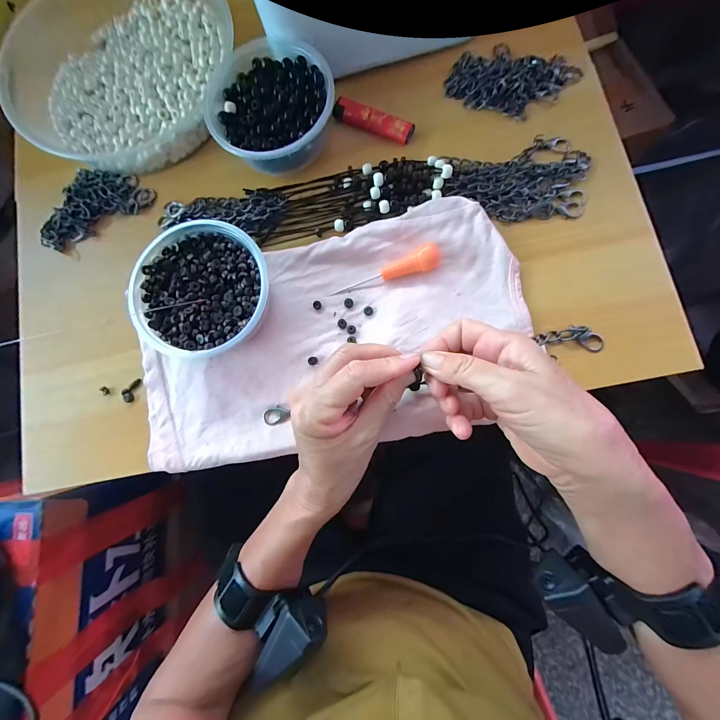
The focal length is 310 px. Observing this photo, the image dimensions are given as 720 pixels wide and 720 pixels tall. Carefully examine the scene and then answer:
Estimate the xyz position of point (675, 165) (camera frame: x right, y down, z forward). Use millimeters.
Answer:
(668, -412, 654)

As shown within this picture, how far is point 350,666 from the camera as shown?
10.17 inches

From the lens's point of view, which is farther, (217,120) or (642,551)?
(217,120)

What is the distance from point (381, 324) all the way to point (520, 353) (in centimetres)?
11.8

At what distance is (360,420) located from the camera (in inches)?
8.18

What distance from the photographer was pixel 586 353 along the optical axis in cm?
25.8

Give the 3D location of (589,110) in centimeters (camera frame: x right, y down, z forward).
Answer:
(21.2, -23.0, 28.5)

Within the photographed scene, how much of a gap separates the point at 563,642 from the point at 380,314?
89.2 centimetres

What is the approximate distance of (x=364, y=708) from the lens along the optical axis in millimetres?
213

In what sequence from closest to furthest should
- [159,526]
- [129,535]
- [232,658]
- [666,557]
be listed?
[666,557], [232,658], [129,535], [159,526]

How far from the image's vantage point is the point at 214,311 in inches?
9.82

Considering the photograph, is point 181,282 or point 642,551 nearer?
point 642,551

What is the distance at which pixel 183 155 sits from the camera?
1.006 ft

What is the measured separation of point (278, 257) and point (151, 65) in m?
0.239

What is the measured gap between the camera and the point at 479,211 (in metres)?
0.265

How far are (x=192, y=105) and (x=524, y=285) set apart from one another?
13.59 inches

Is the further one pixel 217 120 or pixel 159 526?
pixel 159 526

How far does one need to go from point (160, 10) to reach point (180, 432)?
16.90 inches

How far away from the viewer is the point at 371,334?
0.271m

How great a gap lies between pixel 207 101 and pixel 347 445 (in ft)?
1.044

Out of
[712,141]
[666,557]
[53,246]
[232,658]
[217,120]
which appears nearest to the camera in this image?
[666,557]

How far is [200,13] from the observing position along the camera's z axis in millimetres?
305

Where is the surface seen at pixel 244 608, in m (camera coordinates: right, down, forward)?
(-0.087, 0.187, 0.233)
